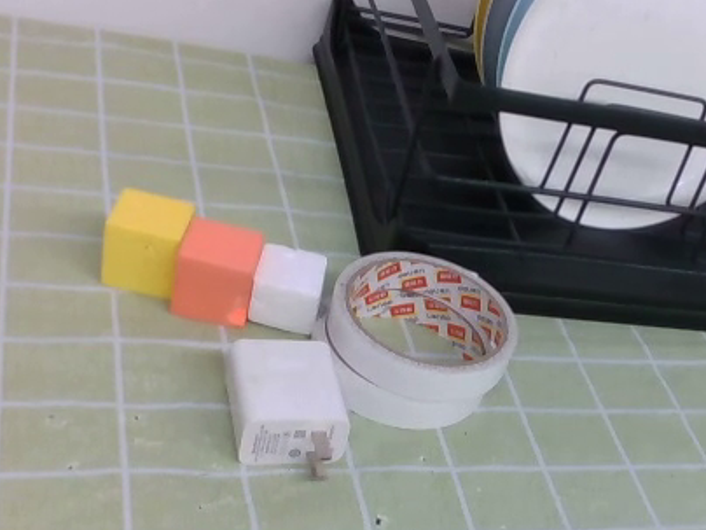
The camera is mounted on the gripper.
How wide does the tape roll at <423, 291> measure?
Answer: approximately 9.0 centimeters
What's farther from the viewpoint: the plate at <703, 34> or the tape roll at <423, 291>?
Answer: the plate
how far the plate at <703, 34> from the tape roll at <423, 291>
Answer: approximately 25.7 centimeters
